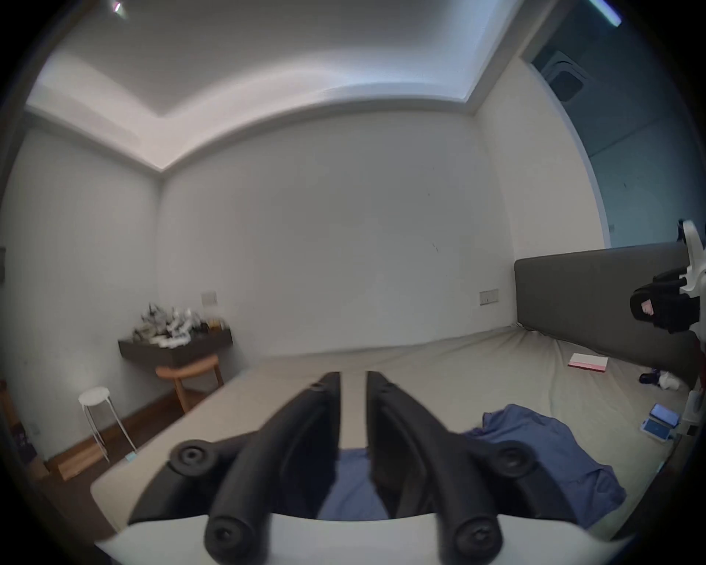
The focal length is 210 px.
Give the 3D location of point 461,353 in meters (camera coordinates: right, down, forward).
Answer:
(0.627, 0.407, 1.065)

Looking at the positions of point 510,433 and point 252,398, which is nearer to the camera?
point 510,433

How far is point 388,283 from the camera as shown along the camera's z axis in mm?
1377

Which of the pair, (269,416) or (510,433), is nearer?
(510,433)

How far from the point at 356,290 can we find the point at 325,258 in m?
0.304

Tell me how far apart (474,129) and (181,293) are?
2.991m

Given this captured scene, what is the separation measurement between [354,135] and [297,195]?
66.0 cm

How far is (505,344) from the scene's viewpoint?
3.342 feet

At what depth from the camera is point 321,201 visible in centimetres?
139.0

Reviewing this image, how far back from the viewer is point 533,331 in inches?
42.16

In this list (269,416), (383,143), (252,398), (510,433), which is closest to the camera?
(510,433)

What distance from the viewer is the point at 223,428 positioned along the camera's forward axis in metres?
0.574

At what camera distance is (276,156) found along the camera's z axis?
1401 mm

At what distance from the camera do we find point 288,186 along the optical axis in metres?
1.402

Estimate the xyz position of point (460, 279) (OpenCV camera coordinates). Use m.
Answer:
(0.753, -0.025, 1.346)

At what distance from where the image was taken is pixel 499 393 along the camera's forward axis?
60.8cm

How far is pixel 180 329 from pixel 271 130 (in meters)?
1.702

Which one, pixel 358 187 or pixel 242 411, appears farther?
pixel 358 187

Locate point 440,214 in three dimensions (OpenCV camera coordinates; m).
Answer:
(0.614, -0.485, 1.346)

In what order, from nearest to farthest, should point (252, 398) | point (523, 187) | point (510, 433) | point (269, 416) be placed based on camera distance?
point (510, 433)
point (269, 416)
point (252, 398)
point (523, 187)

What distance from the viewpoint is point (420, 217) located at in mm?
1355

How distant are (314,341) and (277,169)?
1335 mm

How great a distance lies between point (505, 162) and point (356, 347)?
1802 mm
